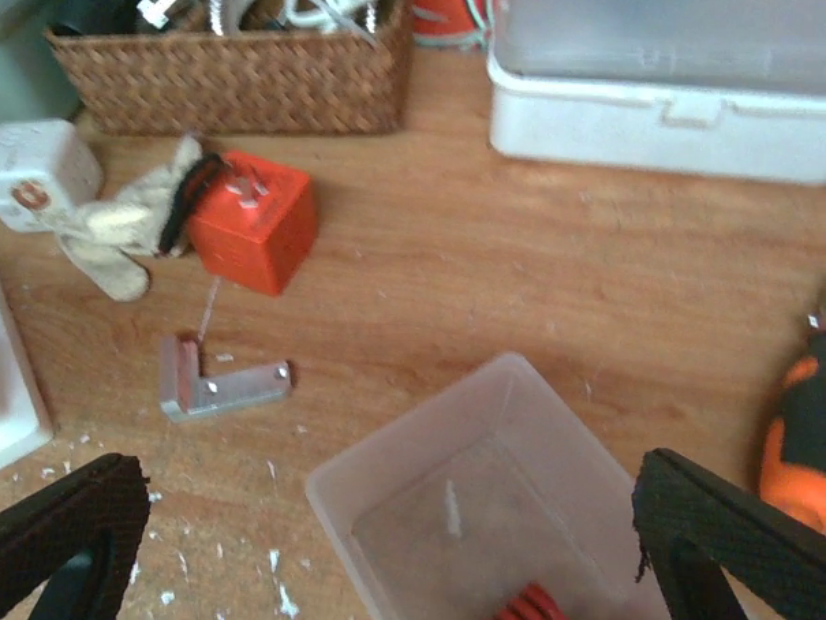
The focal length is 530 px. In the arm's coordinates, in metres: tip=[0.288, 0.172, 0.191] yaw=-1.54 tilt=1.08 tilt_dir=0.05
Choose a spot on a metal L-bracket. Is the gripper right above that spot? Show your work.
Metal L-bracket: pixel (219, 380)
Going straight down, the gripper lands at: (407, 590)
Error right in the picture ~ -0.106 m
Error up in the picture ~ 0.104 m
Picture right, in the arm's axes = (cos(yaw), sin(yaw)) = (cos(-1.54), sin(-1.54)) = (0.031, -1.000)
Picture up, in the arm's axes = (-sin(yaw), cos(yaw)) = (1.000, 0.031)
Move = error right * picture right + error up * picture up = -0.106 * (0.031, -1.000) + 0.104 * (1.000, 0.031) = (0.101, 0.109) m
Goal = tip + move = (0.288, 0.172) + (0.101, 0.109) = (0.389, 0.281) m
Distance to move = sqrt(0.101**2 + 0.109**2) = 0.149 m
Lined up (within 0.02 m)? 0.149 >= 0.02, so no
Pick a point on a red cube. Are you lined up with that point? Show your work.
Red cube: pixel (253, 220)
Going straight down, the gripper lands at: (407, 590)
Error right in the picture ~ -0.085 m
Error up in the picture ~ 0.182 m
Picture right, in the arm's axes = (cos(yaw), sin(yaw)) = (cos(-1.54), sin(-1.54)) = (0.031, -1.000)
Picture up, in the arm's axes = (-sin(yaw), cos(yaw)) = (1.000, 0.031)
Move = error right * picture right + error up * picture up = -0.085 * (0.031, -1.000) + 0.182 * (1.000, 0.031) = (0.179, 0.091) m
Goal = tip + move = (0.288, 0.172) + (0.179, 0.091) = (0.467, 0.263) m
Distance to move = sqrt(0.179**2 + 0.091**2) = 0.201 m
Lined up (within 0.02 m)? 0.201 >= 0.02, so no
